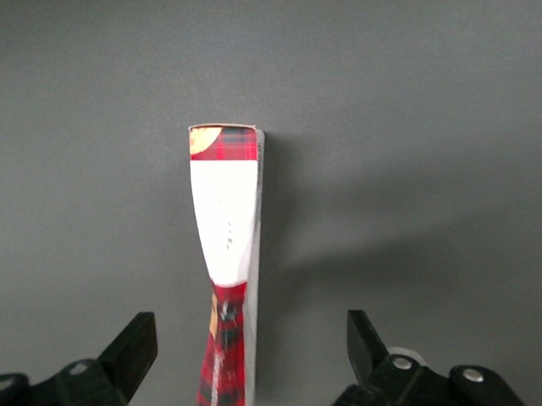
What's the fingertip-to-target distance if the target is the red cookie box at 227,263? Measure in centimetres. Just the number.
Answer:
3.2
